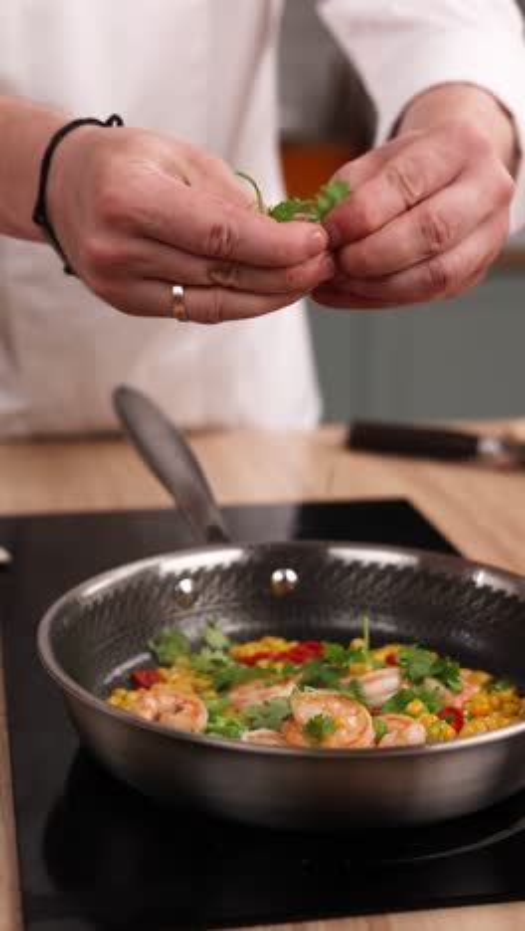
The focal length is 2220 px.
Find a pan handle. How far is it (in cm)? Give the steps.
Location: (172, 464)
Endpoints: (122, 386), (221, 542)
Span in pixels = √((221 − 122)² + (542 − 386)²) = 185 px
Physical span ≈ 11.6 cm
Depth = focal length × physical span / span in pixels = 2220 × 11.6 / 185 = 139.2 cm
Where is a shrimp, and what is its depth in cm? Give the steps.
Location: (335, 713)
Endpoints: (293, 713), (372, 727)
Span in pixels = √((372 − 293)² + (727 − 713)²) = 80 px
Physical span ≈ 3.8 cm
Depth = focal length × physical span / span in pixels = 2220 × 3.8 / 80 = 105.5 cm
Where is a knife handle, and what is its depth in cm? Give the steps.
Location: (412, 440)
Endpoints: (349, 434), (478, 448)
Span in pixels = √((478 − 349)² + (448 − 434)²) = 130 px
Physical span ≈ 9.6 cm
Depth = focal length × physical span / span in pixels = 2220 × 9.6 / 130 = 163.9 cm
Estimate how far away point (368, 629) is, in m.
1.260
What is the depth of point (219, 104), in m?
1.666
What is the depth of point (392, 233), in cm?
120.4
